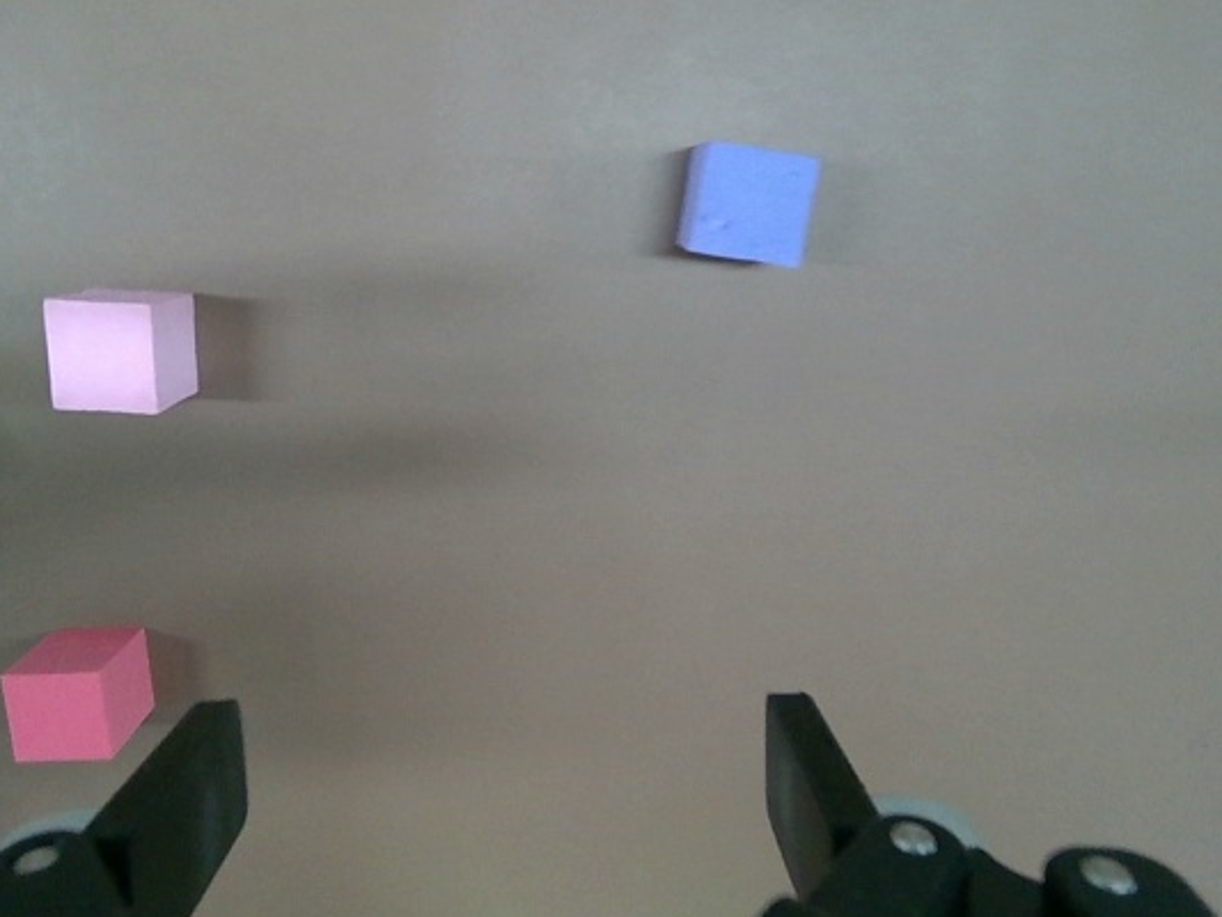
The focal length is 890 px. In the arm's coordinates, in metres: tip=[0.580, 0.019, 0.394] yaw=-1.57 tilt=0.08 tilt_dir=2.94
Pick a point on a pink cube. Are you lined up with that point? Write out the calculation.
Pink cube: pixel (120, 347)
Going straight down, the gripper lands at: (553, 355)
Gap right in the image ≈ -0.238 m
Gap up in the image ≈ 0.016 m
Image right, in the arm's axes = (cos(yaw), sin(yaw)) = (cos(-1.57), sin(-1.57)) = (0.001, -1.000)
Image up, in the arm's axes = (-sin(yaw), cos(yaw)) = (1.000, 0.001)
Move = gap right × image right + gap up × image up = -0.238 × (0.001, -1.000) + 0.016 × (1.000, 0.001) = (0.016, 0.238) m
New position = tip + move = (0.580, 0.019) + (0.016, 0.238) = (0.596, 0.257) m
Distance to move = √(0.016² + 0.238²) = 0.239 m
Lined up (within 0.02 m)? 0.239 ≥ 0.02, so no
